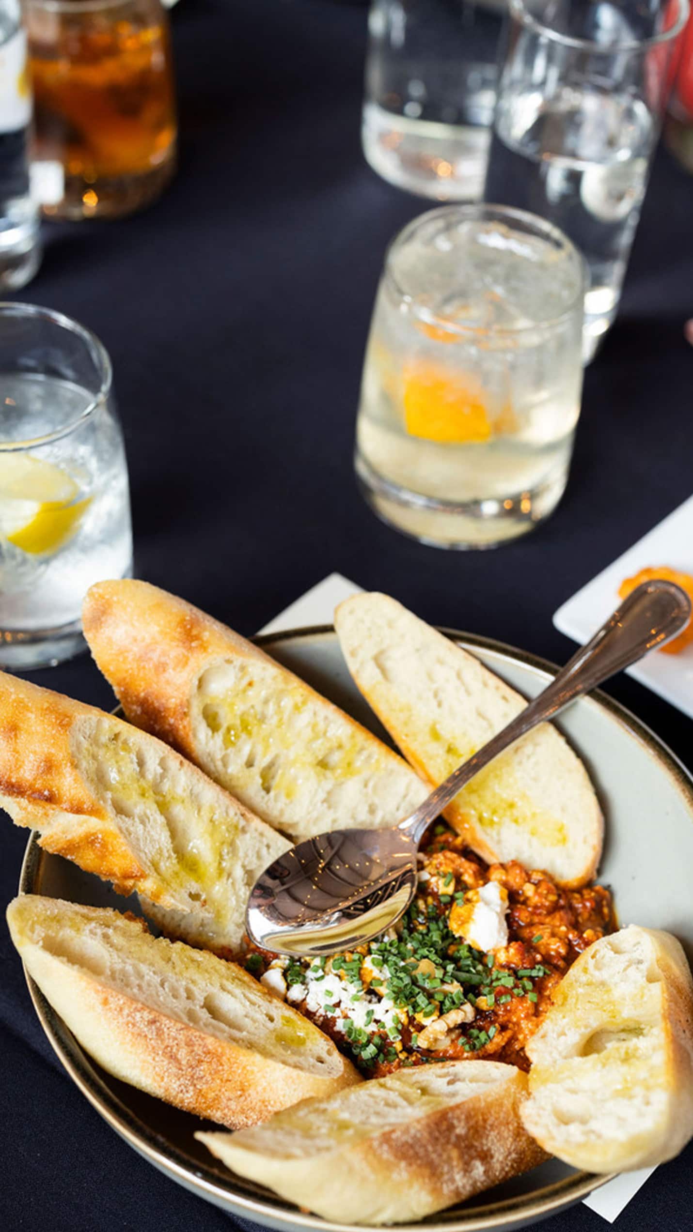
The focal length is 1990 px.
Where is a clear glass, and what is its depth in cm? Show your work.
Location: (471, 377)
Opposite edges: (451, 547), (494, 207)
Size in the image = √((494 - 451)² + (547 - 207)²) = 343 px
Real size ≈ 13.2 cm
Depth = focal length × real size / size in the image = 1990 × 13.2 / 343 = 76.6 cm
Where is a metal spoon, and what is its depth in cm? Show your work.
Location: (386, 859)
Opposite edges: (264, 947), (682, 592)
Size in the image = √((682 - 264)² + (947 - 592)²) = 548 px
Real size ≈ 17.9 cm
Depth = focal length × real size / size in the image = 1990 × 17.9 / 548 = 65.0 cm
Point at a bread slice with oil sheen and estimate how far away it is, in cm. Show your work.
Location: (391, 1142)
Opposite edges: (228, 1167), (519, 1120)
Size in the image = √((519 - 228)² + (1167 - 1120)²) = 295 px
Real size ≈ 8.0 cm
Depth = focal length × real size / size in the image = 1990 × 8.0 / 295 = 54.0 cm
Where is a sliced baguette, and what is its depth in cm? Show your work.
Location: (173, 1015)
Opposite edges: (7, 922), (328, 1094)
Size in the image = √((328 - 7)² + (1094 - 922)²) = 364 px
Real size ≈ 10.5 cm
Depth = focal length × real size / size in the image = 1990 × 10.5 / 364 = 57.4 cm
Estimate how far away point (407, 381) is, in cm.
75.3
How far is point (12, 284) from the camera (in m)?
0.909
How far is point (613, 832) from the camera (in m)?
0.666
